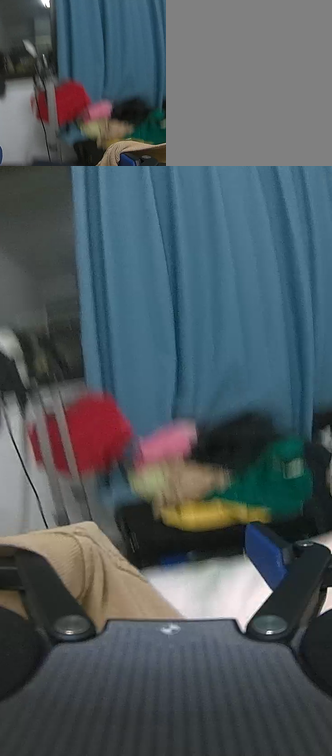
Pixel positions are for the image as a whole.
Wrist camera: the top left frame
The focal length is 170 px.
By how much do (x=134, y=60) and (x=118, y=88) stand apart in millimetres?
316

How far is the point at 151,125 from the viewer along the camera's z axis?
1.128m

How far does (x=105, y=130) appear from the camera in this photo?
1149 mm

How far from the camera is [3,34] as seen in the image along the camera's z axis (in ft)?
5.279

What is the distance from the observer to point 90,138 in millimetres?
1158

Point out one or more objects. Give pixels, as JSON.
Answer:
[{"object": "dark window", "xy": [17, 19]}]

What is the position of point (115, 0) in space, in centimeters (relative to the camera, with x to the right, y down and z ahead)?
(33.5, -80.6, 153.8)

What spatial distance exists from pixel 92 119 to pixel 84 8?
39.03 inches

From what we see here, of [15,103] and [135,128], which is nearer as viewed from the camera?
[135,128]

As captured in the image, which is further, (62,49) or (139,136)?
(62,49)

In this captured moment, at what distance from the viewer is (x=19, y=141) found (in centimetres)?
161.1

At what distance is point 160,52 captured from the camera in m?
1.601

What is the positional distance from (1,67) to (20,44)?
0.315 metres

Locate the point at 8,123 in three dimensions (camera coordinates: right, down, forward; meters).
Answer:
(-0.748, 0.399, 1.588)

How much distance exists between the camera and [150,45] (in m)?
1.587

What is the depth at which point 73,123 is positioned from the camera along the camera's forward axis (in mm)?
1326

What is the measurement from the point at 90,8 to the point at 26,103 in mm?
1094
